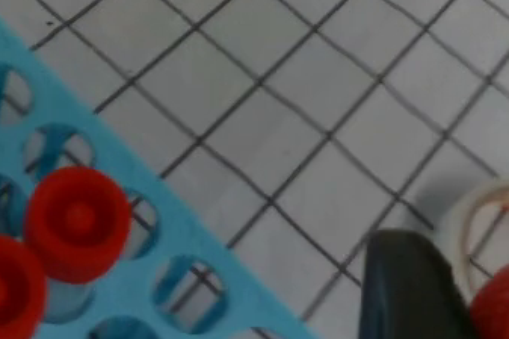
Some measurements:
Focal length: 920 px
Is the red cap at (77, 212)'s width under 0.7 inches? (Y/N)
N
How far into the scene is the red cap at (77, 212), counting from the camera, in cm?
24.8 centimetres
